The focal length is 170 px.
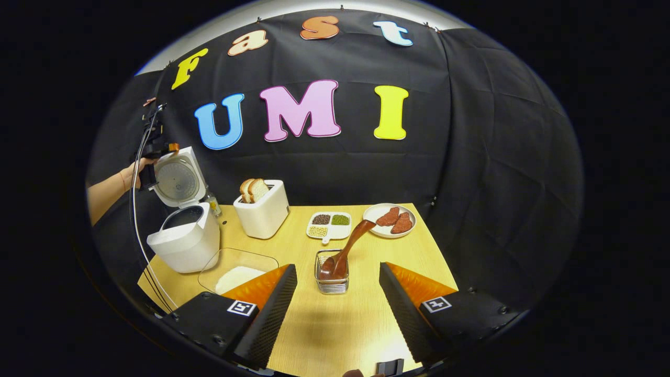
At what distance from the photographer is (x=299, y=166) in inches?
29.96

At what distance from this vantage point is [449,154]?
0.705m

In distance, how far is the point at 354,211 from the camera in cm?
67.3

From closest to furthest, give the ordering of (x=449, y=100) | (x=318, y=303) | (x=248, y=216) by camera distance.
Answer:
(x=318, y=303) < (x=248, y=216) < (x=449, y=100)

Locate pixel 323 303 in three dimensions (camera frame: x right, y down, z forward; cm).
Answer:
(-3.0, 30.2, 31.7)

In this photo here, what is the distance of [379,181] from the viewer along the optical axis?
0.796m

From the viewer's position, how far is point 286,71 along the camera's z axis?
52.9cm

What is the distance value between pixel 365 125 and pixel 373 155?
16.0 centimetres

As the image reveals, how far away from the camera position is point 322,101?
0.611 meters

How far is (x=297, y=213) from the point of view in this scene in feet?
2.282

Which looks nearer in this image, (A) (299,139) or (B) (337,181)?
(A) (299,139)

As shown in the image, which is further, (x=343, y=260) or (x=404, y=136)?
(x=404, y=136)

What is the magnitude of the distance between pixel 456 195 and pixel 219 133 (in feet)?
4.158

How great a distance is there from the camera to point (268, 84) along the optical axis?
1.826ft

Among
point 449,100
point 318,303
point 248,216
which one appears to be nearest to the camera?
point 318,303

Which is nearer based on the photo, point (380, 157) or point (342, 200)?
point (380, 157)

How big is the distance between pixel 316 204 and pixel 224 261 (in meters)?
0.558

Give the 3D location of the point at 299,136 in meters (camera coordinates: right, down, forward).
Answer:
(-0.161, -0.278, 0.691)

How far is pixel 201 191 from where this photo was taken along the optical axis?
0.503 meters

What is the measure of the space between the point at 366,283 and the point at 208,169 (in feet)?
3.247

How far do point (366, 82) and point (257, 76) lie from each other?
0.499 metres

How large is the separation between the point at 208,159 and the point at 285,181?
1.629 feet

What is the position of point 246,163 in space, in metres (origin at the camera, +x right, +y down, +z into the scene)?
(-0.453, -0.165, 0.748)
